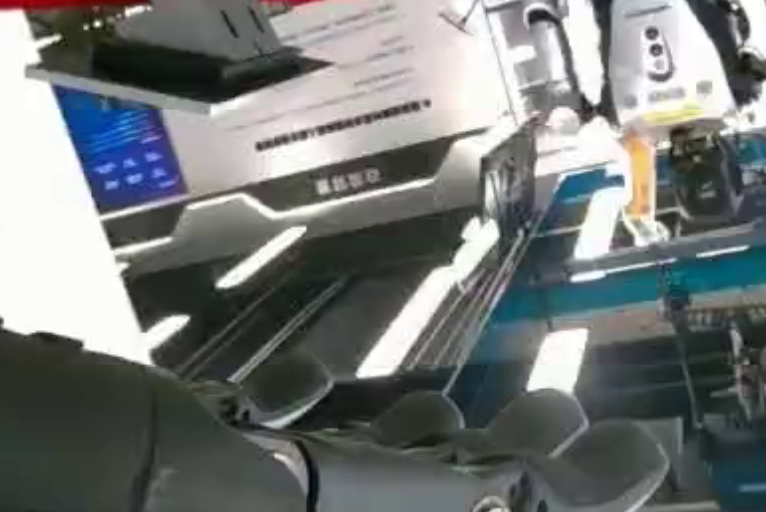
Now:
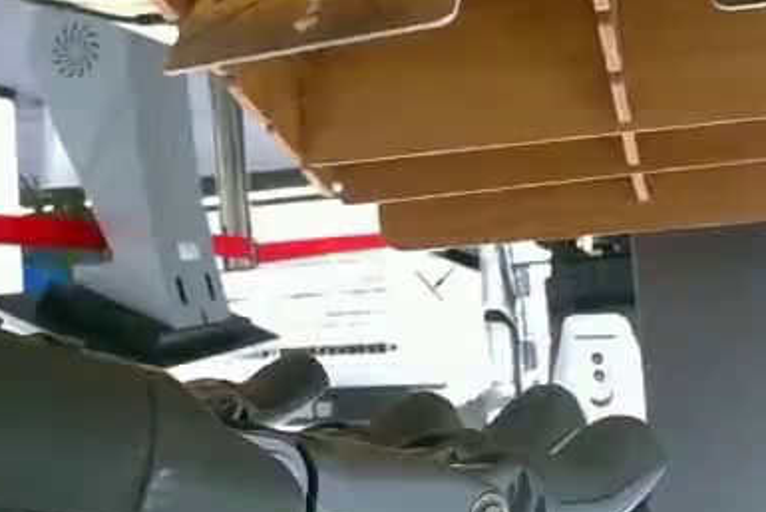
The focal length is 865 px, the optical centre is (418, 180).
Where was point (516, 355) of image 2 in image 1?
[565, 53]
